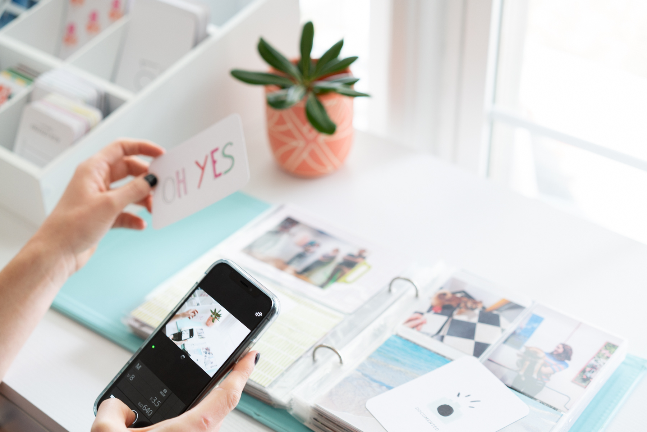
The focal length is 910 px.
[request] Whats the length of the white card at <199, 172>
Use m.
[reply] 0.104
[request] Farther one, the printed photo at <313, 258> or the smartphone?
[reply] printed photo
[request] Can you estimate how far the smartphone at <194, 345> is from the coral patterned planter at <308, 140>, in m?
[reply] 0.288
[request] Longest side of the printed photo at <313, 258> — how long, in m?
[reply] 0.149
